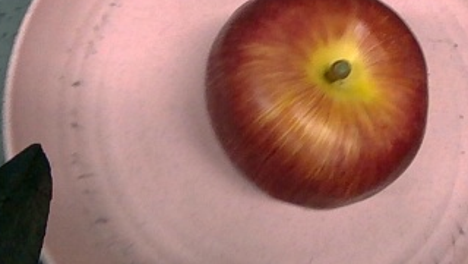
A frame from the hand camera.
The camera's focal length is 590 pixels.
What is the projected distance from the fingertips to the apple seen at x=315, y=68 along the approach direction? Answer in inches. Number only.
3.2

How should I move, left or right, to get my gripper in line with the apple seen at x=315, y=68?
right

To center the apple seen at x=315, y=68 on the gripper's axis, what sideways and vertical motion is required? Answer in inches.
0.6 right, 1.1 down

